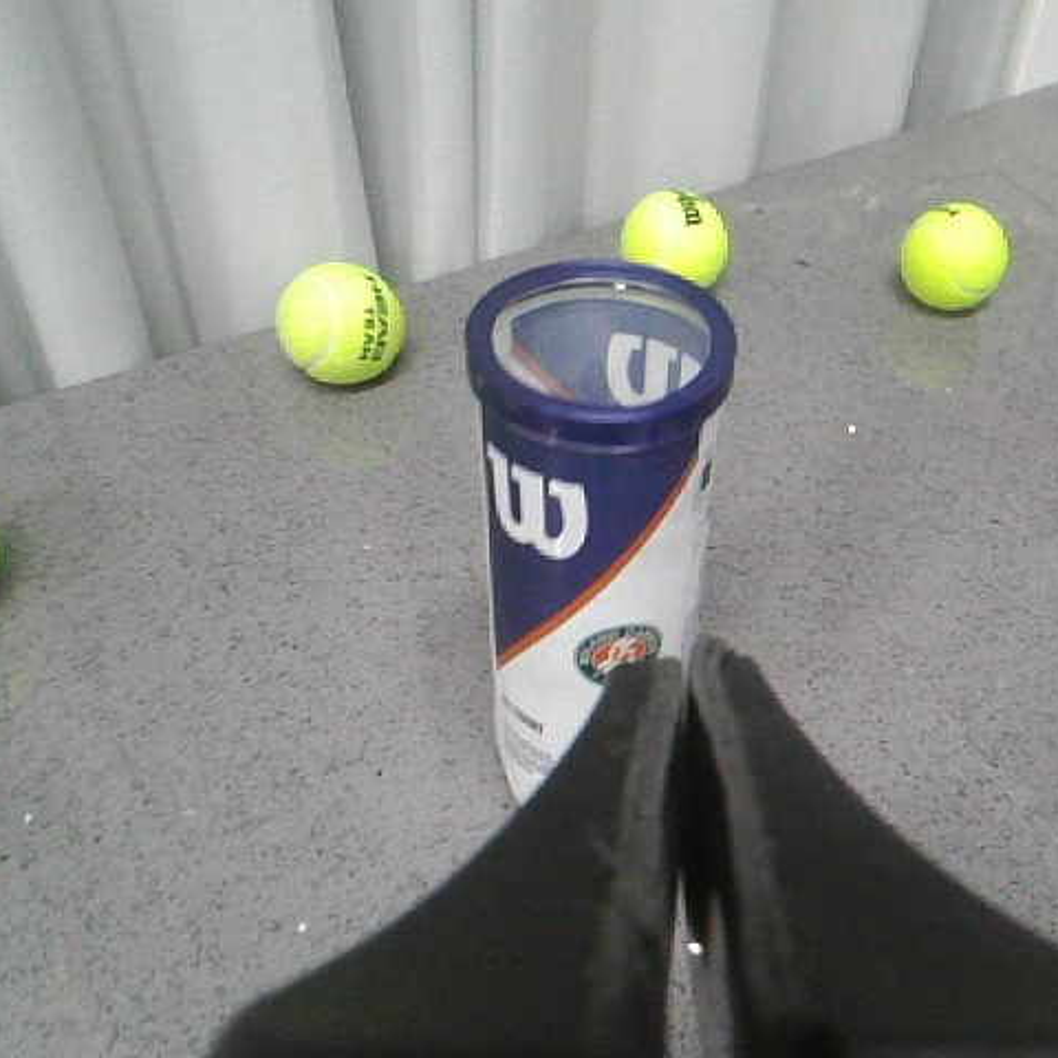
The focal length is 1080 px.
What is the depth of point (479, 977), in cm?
6.1
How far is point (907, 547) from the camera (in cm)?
54.5
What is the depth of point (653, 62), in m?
0.725
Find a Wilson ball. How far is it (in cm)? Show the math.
Position in the image: (340, 320)
Edges: (276, 324), (406, 324)
Size in pixels = 406 - 276 = 130 px
True size ≈ 6.6 cm
Depth = focal length * true size / size in pixels = 1080 * 6.6 / 130 = 54.8 cm
